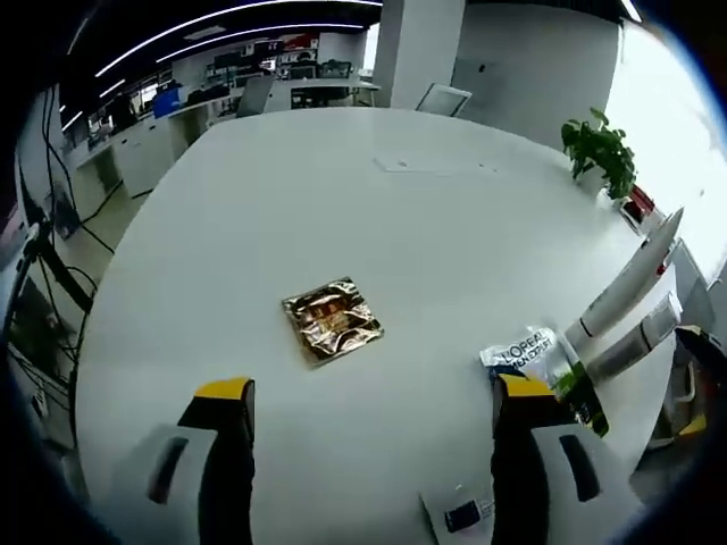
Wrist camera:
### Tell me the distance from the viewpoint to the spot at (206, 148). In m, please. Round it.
It's 0.44 m away.

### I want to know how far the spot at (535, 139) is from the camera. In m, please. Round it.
The spot at (535, 139) sits about 1.86 m away.

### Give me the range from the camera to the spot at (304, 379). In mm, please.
Somewhere near 151 mm.

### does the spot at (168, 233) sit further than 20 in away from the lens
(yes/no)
no

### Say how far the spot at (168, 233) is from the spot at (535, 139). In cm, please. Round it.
About 300 cm, straight-line.

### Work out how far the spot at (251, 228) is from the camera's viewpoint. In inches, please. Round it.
Maybe 10 in.

